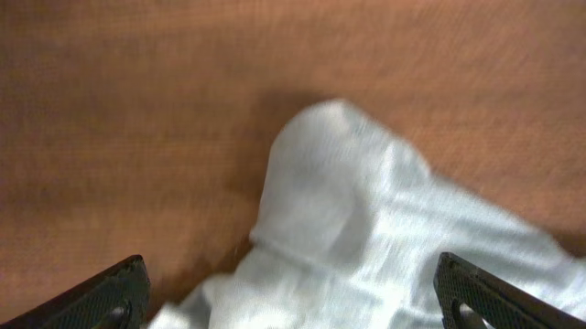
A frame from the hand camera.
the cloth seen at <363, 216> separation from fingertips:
47 mm.
